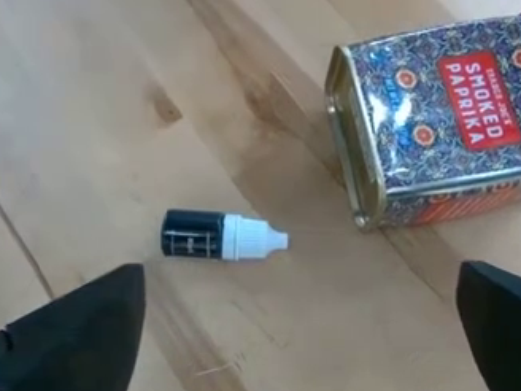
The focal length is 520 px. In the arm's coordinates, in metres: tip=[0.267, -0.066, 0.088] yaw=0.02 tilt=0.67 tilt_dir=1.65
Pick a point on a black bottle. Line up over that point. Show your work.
Black bottle: at (213, 237)
Going straight down, the gripper lands at: (303, 328)
Error right in the picture ≈ -0.034 m
Error up in the picture ≈ 0.032 m
Picture right, in the arm's axes = (cos(yaw), sin(yaw)) = (cos(0.02), sin(0.02)) = (1.000, 0.020)
Picture up, in the arm's axes = (-sin(yaw), cos(yaw)) = (-0.020, 1.000)
Move = error right × picture right + error up × picture up = -0.034 × (1.000, 0.020) + 0.032 × (-0.020, 1.000) = (-0.035, 0.031) m
Target = tip + move = (0.267, -0.066) + (-0.035, 0.031) = (0.232, -0.035) m
Length of the move = √((-0.035)² + 0.031²) = 0.047 m
Lined up before the move (within 0.02 m)? 0.047 ≥ 0.02, so no
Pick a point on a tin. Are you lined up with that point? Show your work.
Tin: at (469, 120)
Going straight down, the gripper lands at: (303, 328)
Error right in the picture ≈ 0.058 m
Error up in the picture ≈ 0.069 m
Picture right, in the arm's axes = (cos(yaw), sin(yaw)) = (cos(0.02), sin(0.02)) = (1.000, 0.020)
Picture up, in the arm's axes = (-sin(yaw), cos(yaw)) = (-0.020, 1.000)
Move = error right × picture right + error up × picture up = 0.058 × (1.000, 0.020) + 0.069 × (-0.020, 1.000) = (0.057, 0.070) m
Target = tip + move = (0.267, -0.066) + (0.057, 0.070) = (0.324, 0.004) m
Length of the move = √(0.057² + 0.070²) = 0.090 m
Lined up (within 0.02 m)? 0.090 ≥ 0.02, so no
